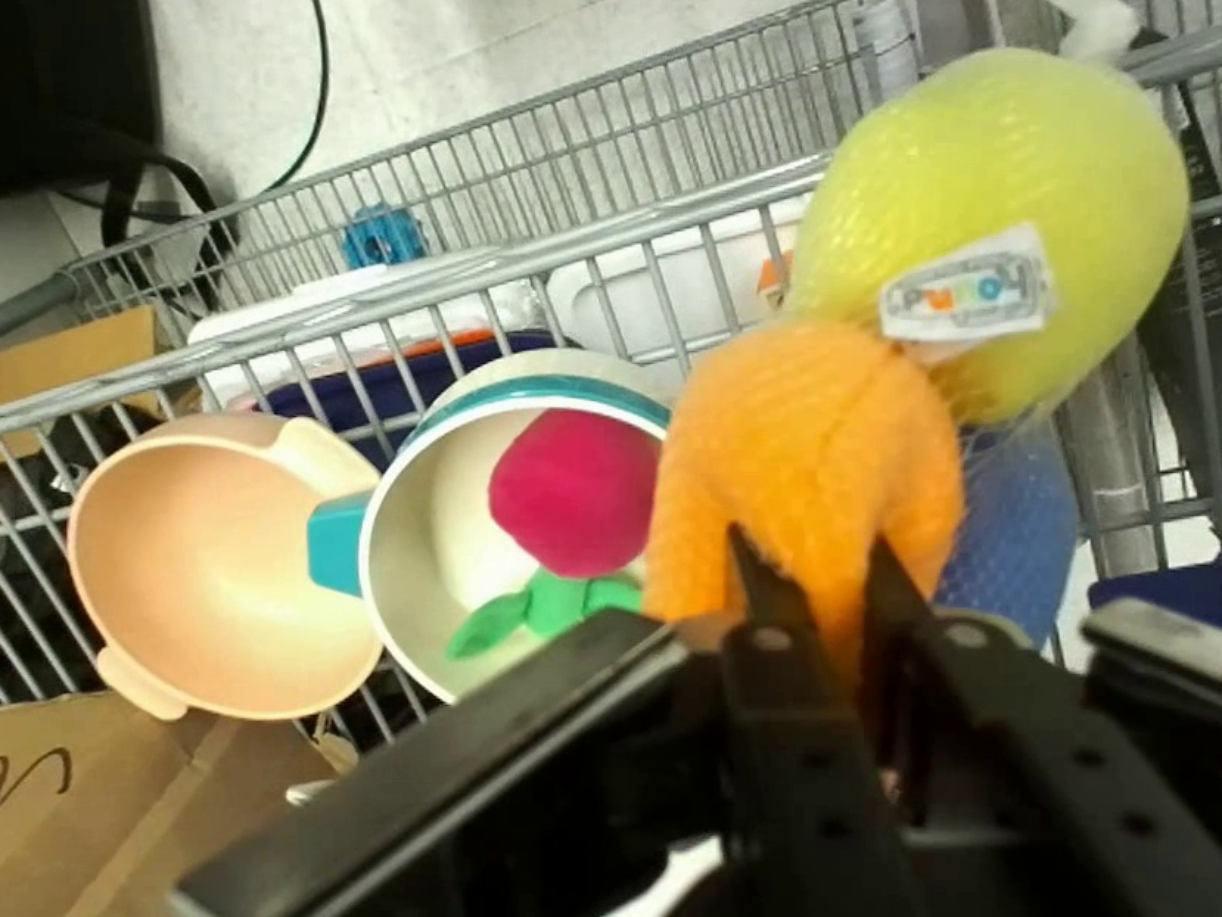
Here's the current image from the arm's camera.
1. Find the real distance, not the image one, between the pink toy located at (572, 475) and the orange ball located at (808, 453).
20.0cm
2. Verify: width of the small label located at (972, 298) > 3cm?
no
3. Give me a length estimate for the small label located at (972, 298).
2.6cm
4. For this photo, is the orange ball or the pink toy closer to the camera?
the orange ball
